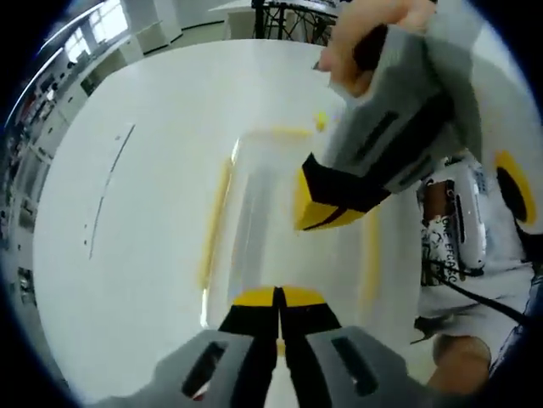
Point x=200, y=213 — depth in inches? Approx. 8.6 inches
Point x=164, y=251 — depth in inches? Approx. 7.8 inches
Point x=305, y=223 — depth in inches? Approx. 4.3 inches
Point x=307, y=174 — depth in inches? Approx. 3.3 inches
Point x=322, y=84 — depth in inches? Approx. 12.6 inches
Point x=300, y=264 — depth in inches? Approx. 8.0 inches
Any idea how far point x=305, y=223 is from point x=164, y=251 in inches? Approx. 7.8 inches
